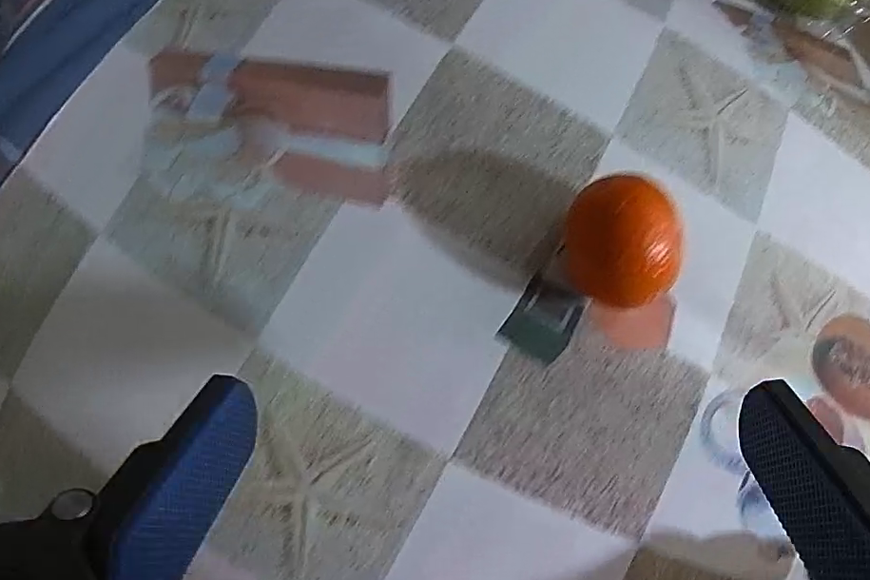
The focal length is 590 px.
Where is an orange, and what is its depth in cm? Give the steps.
Position in the image: (623, 232)
Opposite edges: (623, 173), (623, 307)
Apparent size = 307 − 173 = 134 px
True size ≈ 3.9 cm
Distance from the camera = focal length × true size ÷ apparent size = 590 × 3.9 ÷ 134 = 17.2 cm
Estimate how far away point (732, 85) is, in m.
0.228
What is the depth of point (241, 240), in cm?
17.0
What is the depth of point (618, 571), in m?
0.153
